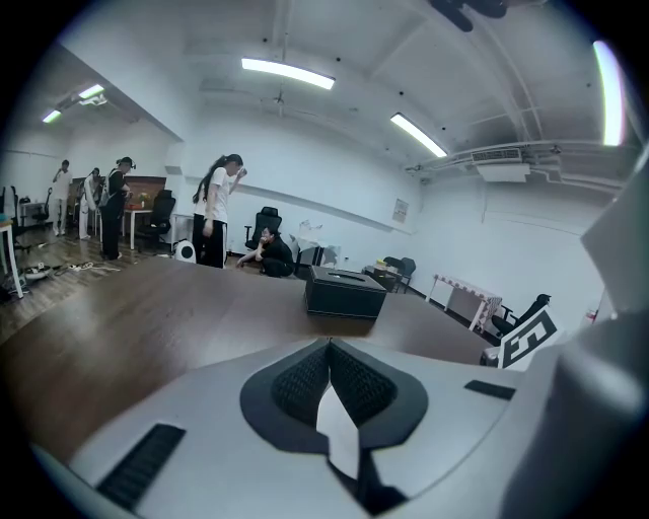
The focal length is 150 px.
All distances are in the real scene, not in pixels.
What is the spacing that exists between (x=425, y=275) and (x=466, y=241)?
4.571 feet

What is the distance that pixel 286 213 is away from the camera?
3.379 meters

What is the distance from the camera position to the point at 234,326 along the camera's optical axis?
0.987 feet

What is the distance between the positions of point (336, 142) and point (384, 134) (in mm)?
1158

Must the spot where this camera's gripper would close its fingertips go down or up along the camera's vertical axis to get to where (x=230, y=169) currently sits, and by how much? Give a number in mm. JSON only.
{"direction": "up", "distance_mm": 1116}

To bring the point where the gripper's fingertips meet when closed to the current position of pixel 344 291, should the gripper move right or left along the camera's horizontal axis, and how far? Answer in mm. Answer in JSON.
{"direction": "right", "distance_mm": 38}

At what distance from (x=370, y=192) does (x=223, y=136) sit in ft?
12.339

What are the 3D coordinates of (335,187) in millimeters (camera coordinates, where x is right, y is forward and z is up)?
(175, 3460, 1757)

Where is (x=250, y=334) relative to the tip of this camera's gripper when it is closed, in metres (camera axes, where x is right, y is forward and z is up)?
(-0.177, 0.188, -0.109)

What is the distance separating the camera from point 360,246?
13.524 ft

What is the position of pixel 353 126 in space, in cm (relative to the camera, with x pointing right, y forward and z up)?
(58.5, 282.6, 307.8)

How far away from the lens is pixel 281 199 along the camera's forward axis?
326.3 centimetres

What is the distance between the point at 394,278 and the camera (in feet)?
8.870

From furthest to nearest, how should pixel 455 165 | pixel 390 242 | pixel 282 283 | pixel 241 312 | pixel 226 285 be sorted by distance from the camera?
1. pixel 390 242
2. pixel 455 165
3. pixel 282 283
4. pixel 226 285
5. pixel 241 312

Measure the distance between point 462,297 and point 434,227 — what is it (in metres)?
2.005

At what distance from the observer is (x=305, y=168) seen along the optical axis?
3.165 metres

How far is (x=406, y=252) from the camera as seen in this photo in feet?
14.818

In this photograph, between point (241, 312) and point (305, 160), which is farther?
point (305, 160)

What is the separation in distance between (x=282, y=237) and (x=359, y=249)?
2053 mm

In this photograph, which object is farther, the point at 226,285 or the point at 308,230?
the point at 308,230

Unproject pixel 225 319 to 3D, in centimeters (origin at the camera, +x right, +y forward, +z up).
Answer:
(-24.2, 31.0, -14.2)

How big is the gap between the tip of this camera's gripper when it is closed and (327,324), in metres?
0.319

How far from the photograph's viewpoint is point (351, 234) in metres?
3.959

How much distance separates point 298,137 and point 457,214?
4282mm

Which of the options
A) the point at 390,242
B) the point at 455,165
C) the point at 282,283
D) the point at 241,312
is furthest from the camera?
the point at 390,242

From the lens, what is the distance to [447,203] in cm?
338.6

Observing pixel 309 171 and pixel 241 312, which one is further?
pixel 309 171
